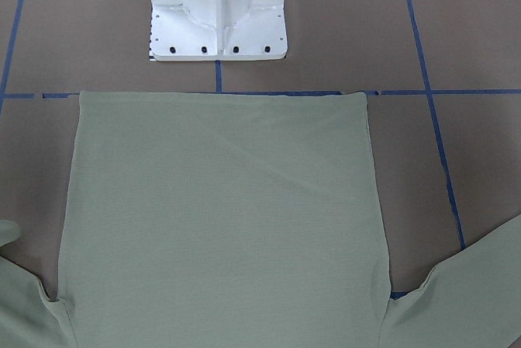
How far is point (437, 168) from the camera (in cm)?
95.9
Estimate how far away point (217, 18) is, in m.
0.991
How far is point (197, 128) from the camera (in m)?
0.961
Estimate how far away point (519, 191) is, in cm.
94.1
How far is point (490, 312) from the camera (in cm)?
84.4
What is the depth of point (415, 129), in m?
0.990
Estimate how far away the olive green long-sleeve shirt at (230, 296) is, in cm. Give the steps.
Physical span ≈ 50.1 cm
Endpoints: (68, 287), (392, 304)
Span in pixels = √((392 - 68)² + (304 - 287)²) = 324 px
Focal length ≈ 540 px
Distance from the camera = focal length × physical span / span in pixels = 540 × 50.1 / 324 = 83.5 cm
